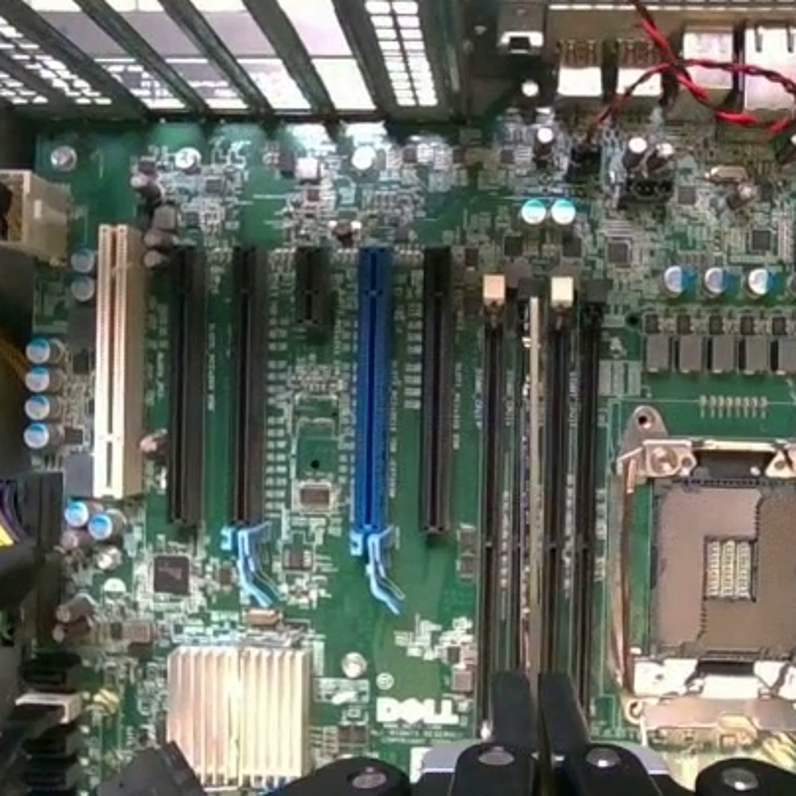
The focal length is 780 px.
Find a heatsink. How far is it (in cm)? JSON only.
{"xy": [237, 704], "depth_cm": 25.1}
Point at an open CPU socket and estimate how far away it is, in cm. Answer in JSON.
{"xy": [733, 566], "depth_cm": 25.1}
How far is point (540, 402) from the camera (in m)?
0.250
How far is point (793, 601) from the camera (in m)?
0.249
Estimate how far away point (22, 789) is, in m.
0.248
